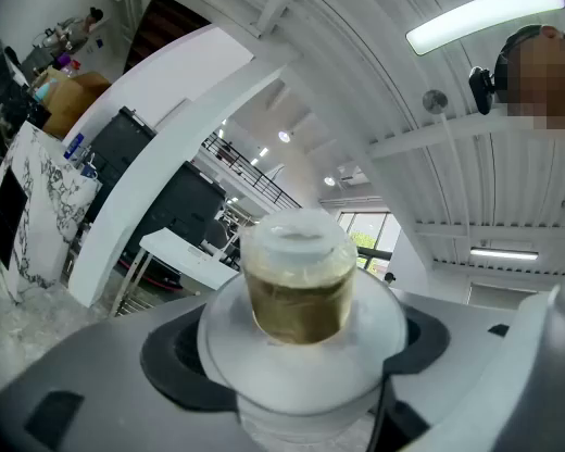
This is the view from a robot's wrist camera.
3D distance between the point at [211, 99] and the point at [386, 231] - 19.4 feet
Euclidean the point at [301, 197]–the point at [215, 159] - 13.2 feet
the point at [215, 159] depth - 19.1 feet
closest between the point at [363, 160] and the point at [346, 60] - the point at [346, 60]
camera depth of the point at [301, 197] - 24.7 feet
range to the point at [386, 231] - 16.6 feet
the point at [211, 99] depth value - 3.1 feet
